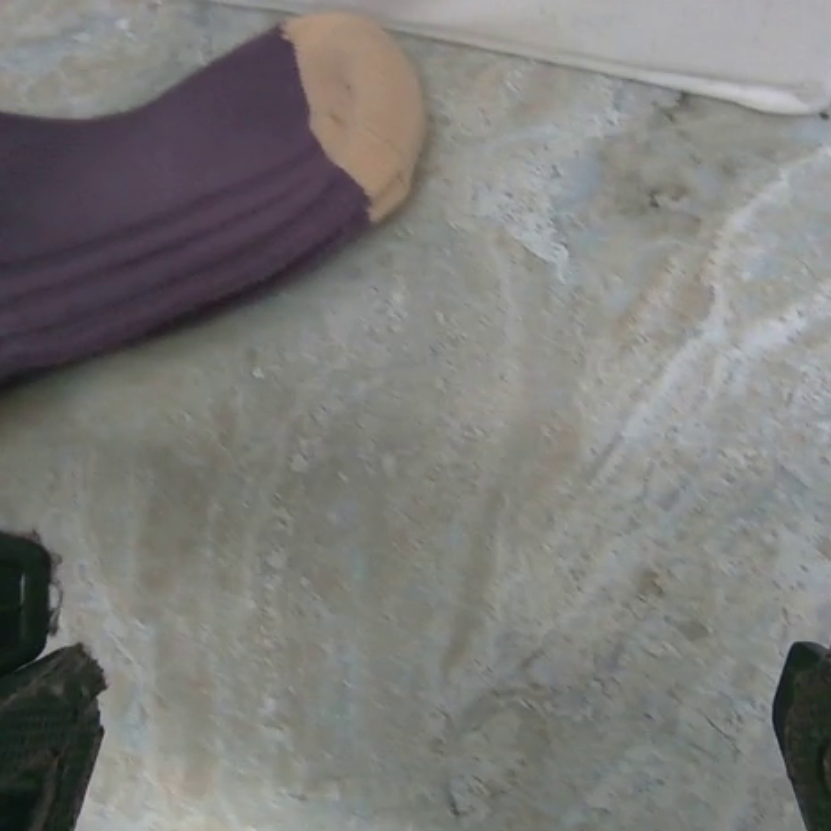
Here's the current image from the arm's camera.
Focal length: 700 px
Input: Which side would I find the dark purple sock at (111, 215) on relative to my fingers, left or right?
1) right
2) left
Output: 2
Input: Forward distance along the gripper's axis, fingertips to the dark purple sock at (111, 215)?
1) 2.8 in
2) 5.4 in
Output: 2
